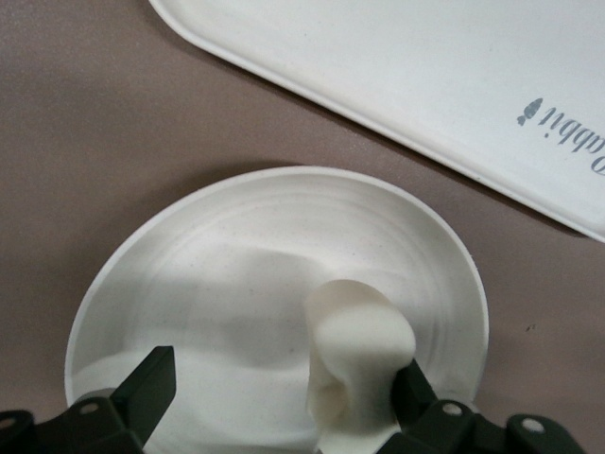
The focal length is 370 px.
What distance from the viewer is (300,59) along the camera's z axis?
15.5 cm

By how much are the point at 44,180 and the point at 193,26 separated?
0.087 meters

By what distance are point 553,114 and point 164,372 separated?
0.225 m

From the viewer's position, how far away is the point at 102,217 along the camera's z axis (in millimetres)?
159

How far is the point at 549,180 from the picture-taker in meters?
0.204

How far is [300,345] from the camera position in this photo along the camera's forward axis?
0.634 feet

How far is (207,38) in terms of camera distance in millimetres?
143

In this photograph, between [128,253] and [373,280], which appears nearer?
[128,253]

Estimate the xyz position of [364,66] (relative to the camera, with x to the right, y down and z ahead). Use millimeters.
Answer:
(26, -73, 162)

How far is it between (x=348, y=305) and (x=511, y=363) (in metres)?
0.167

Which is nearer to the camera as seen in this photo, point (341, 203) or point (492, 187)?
point (341, 203)

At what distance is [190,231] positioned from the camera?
6.28 inches

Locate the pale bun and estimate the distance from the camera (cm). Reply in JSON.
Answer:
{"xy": [354, 355], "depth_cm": 13.2}

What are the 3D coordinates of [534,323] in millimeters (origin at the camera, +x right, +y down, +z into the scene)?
(148, 60, 235)

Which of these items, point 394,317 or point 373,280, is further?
point 373,280

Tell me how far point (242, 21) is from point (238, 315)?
0.131 m

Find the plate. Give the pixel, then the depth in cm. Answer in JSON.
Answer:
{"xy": [237, 246], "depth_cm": 16.9}

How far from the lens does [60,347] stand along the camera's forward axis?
0.560ft

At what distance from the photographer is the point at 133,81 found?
0.147 m
